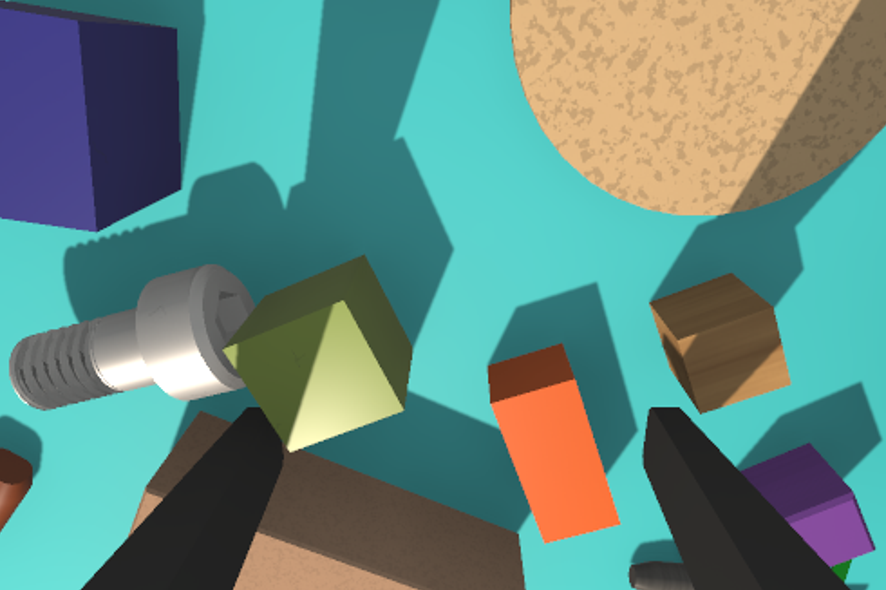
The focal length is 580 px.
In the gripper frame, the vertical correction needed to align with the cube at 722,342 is 26 mm up.
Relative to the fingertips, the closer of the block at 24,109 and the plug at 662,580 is the plug.
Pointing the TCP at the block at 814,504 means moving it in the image down.
